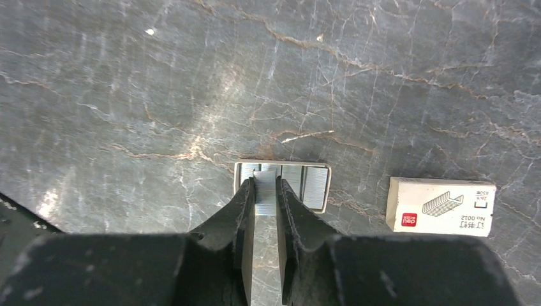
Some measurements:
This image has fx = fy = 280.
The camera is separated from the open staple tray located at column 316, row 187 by 6.7 inches.
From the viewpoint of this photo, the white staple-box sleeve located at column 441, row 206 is 6.2 inches away.
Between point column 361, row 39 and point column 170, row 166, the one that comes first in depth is point column 361, row 39.
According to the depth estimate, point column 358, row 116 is 6.7 inches from the camera.
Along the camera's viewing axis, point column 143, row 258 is 1.3 inches out.
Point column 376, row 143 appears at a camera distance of 6.7 inches.
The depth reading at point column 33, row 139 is 7.6 inches.
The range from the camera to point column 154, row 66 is 6.9 inches.
